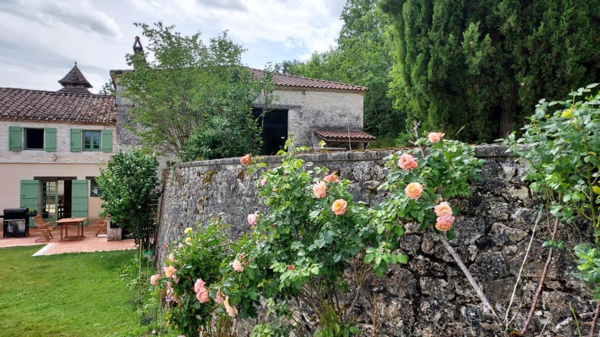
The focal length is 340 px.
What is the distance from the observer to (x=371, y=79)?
19.9 meters

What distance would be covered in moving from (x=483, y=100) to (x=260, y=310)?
5.49 meters

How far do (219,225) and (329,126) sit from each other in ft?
32.9

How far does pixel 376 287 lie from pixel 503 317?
93cm

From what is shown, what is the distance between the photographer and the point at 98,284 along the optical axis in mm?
7820

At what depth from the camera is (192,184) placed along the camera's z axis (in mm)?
6551

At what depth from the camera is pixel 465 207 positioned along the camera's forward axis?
7.75ft

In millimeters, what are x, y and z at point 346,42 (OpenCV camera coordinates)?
(3696, -10112, 27266)

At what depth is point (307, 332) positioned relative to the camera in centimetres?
329

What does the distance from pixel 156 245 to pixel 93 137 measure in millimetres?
8942

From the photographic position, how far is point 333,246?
2604 mm

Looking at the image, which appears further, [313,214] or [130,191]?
[130,191]

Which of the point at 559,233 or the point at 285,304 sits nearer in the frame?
the point at 559,233

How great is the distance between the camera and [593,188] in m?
1.76

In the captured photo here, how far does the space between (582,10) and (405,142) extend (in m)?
9.75

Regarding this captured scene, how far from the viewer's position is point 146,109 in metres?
10.1

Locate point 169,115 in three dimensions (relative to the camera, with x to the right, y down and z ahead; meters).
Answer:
(-3.69, -1.51, 9.64)

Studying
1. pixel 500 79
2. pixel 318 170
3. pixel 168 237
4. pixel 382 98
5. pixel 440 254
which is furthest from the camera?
pixel 382 98

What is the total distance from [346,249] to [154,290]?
3349 millimetres

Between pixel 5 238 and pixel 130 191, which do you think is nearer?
pixel 130 191

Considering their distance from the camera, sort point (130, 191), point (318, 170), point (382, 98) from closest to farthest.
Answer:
point (318, 170), point (130, 191), point (382, 98)

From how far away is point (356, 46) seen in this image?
84.7 feet

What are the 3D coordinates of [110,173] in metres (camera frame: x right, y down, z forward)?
(-5.17, 0.15, 9.29)
